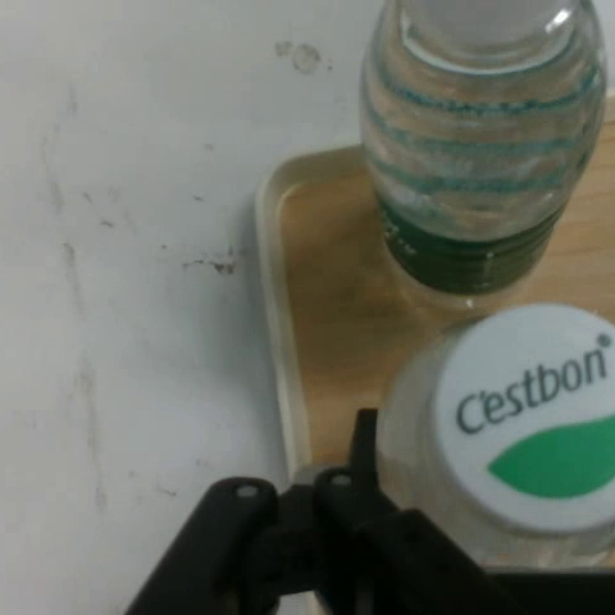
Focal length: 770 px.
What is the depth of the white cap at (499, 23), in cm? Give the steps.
True span: about 2.7 cm
Edges: (414, 23), (557, 23)
Apparent span = 557 - 414 = 143 px
Distance from the camera = focal length * true span / apparent span = 770 * 2.7 / 143 = 14.5 cm
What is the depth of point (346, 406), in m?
0.297
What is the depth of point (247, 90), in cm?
32.3
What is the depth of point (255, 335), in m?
0.305
